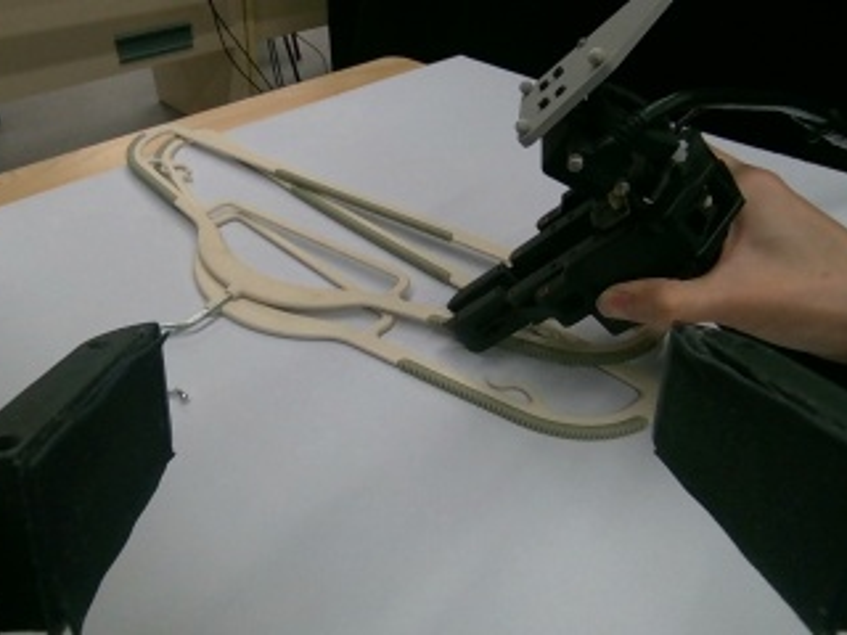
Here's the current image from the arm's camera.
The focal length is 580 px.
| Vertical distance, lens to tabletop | 21.5 cm |
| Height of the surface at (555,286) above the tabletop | 5.5 cm |
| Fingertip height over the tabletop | 13.4 cm |
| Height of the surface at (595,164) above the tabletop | 10.9 cm |
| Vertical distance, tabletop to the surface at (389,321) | 0.0 cm |
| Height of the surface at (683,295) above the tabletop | 6.7 cm |
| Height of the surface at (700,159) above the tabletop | 11.6 cm |
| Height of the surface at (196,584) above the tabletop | 0.0 cm |
